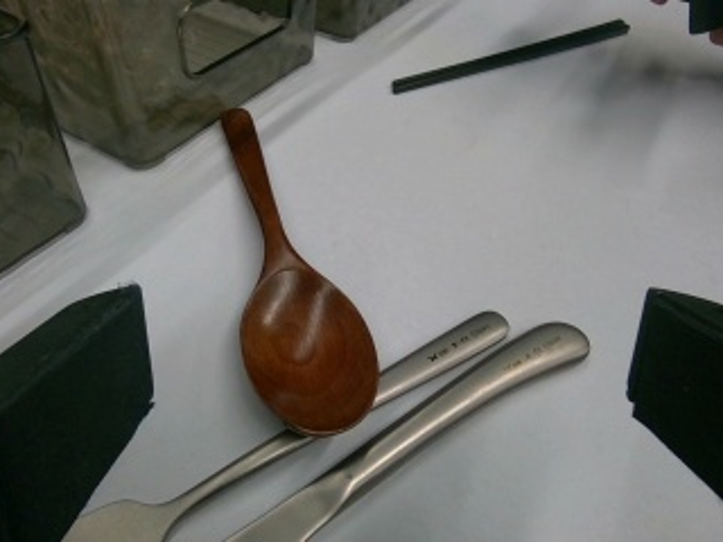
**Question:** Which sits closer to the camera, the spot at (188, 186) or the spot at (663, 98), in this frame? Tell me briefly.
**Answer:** The spot at (188, 186) is closer.

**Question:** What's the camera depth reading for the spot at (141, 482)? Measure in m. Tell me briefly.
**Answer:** 0.136 m or so.

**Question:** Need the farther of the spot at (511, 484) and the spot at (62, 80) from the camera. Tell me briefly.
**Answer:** The spot at (62, 80) is further away.

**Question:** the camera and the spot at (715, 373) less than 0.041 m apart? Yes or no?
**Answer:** no

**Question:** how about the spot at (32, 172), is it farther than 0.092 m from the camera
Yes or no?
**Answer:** yes

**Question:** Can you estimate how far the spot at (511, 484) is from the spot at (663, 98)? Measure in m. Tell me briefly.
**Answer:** Just about 0.300 m.

